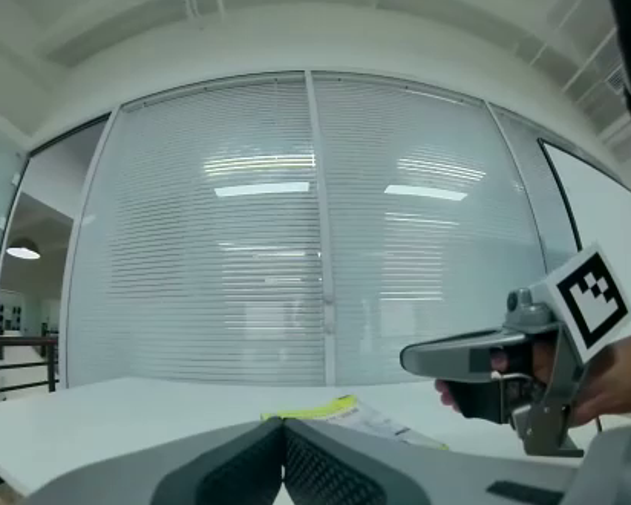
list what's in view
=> A white table, a yellow-and-white packet, a hand holding a gripper with a black-and-white marker tag, glass panels with blinds, a whiteboard, a railing, a hanging lamp, and the camera's own gripper jaws.
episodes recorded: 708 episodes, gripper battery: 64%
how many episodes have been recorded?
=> 708 episodes
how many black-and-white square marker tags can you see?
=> I can see one marker tag.
I want to know how far pixel column 365, row 231 is from the camera. Give it in cm. Just the number.
=> 83.2
Give the depth of the point near column 326, row 409 relative to the camera. Give it in cm. Just the number.
=> 37.2
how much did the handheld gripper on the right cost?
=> Can't tell its price from the photo.
Work out how far pixel column 348, row 369 is from the camera's viewpoint. Give it in cm. Just the number.
=> 67.6
Estimate the distance that separates the point near column 326, row 409 and pixel column 160, row 117. Give it in cm. Just the number.
=> 142.2
